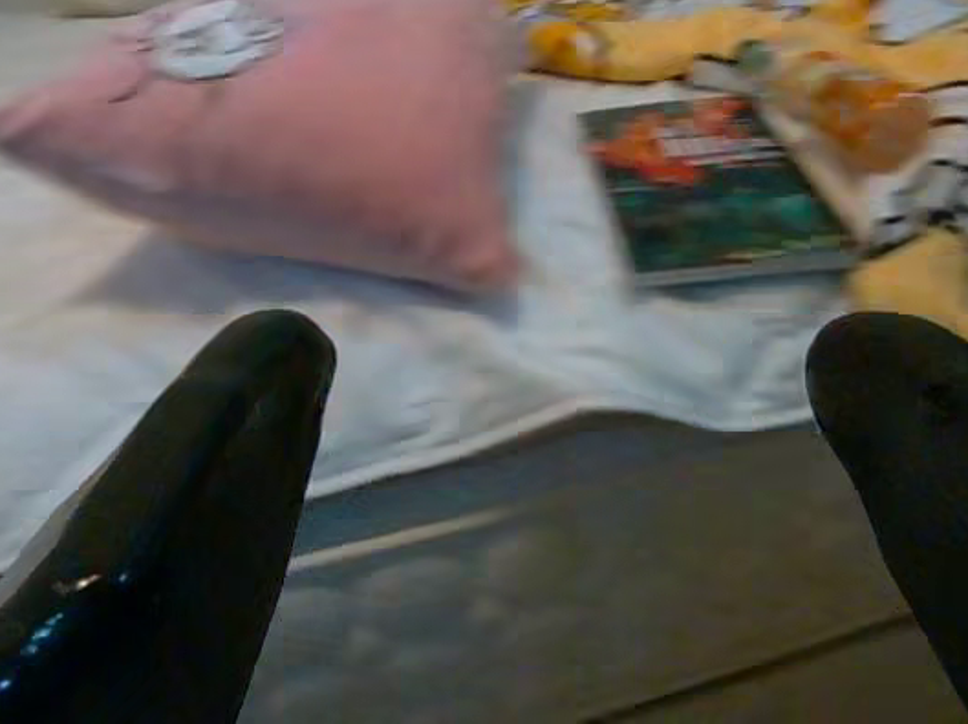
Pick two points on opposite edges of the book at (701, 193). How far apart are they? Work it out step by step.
Physical size ≈ 12.9 cm
Edges: (613, 213), (801, 171)
Size in the image = √((801 − 613)² + (213 − 171)²) = 193 px
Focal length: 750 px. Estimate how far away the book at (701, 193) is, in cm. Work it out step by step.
Distance = focal length × physical size / size in the image = 750 × 12.9 / 193 = 50.1 cm
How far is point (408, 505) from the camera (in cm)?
38.5
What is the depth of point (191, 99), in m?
0.370
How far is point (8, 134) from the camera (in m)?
0.369
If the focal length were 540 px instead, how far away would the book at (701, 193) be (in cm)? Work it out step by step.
Distance = focal length × physical size / size in the image = 540 × 12.9 / 193 = 36.1 cm
